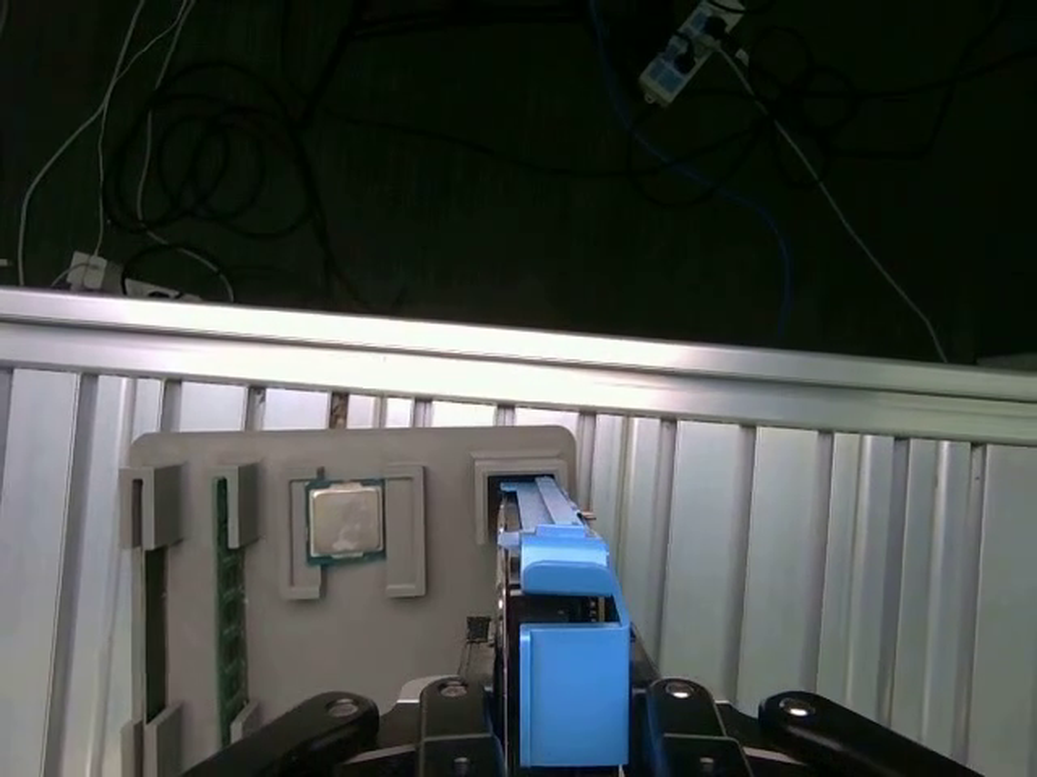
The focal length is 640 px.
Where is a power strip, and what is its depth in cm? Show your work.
Position in the image: (668, 73)
Endpoints: (673, 34), (704, 60)
Size in pixels = sqrt((704 - 673)^2 + (60 - 34)^2) = 40 px
Physical size: about 7.4 cm
Distance = focal length * physical size / size in pixels = 640 * 7.4 / 40 = 118.4 cm
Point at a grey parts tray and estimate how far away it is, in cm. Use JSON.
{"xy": [250, 627], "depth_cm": 29.6}
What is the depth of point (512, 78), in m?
1.155
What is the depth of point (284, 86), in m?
1.142
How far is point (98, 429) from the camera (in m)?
0.303
